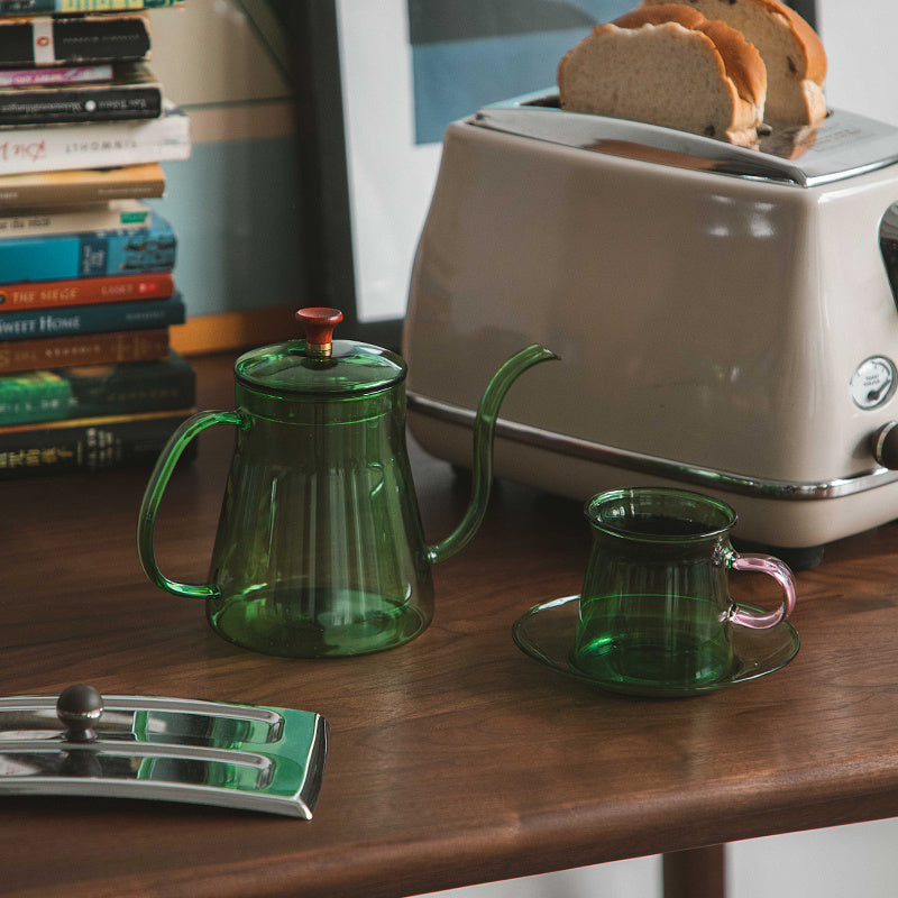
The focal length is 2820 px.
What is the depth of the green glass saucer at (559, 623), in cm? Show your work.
Edge pixels: (511, 630), (786, 664)
True span ≈ 13.3 cm
Span in pixels = √((786 - 511)² + (664 - 630)²) = 277 px
Distance = focal length · true span / span in pixels = 2820 · 13.3 / 277 = 135.4 cm
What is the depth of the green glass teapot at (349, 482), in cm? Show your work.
Edge pixels: (148, 576), (553, 356)
True span ≈ 22.1 cm
Span in pixels = √((553 - 148)² + (576 - 356)²) = 461 px
Distance = focal length · true span / span in pixels = 2820 · 22.1 / 461 = 135.2 cm
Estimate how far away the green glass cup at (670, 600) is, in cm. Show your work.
Edge pixels: (580, 592), (795, 590)
True span ≈ 10.1 cm
Span in pixels = √((795 - 580)² + (592 - 590)²) = 215 px
Distance = focal length · true span / span in pixels = 2820 · 10.1 / 215 = 132.5 cm
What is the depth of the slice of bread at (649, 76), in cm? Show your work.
Edge pixels: (561, 59), (766, 99)
True span ≈ 11.0 cm
Span in pixels = √((766 - 561)² + (99 - 59)²) = 209 px
Distance = focal length · true span / span in pixels = 2820 · 11.0 / 209 = 148.4 cm
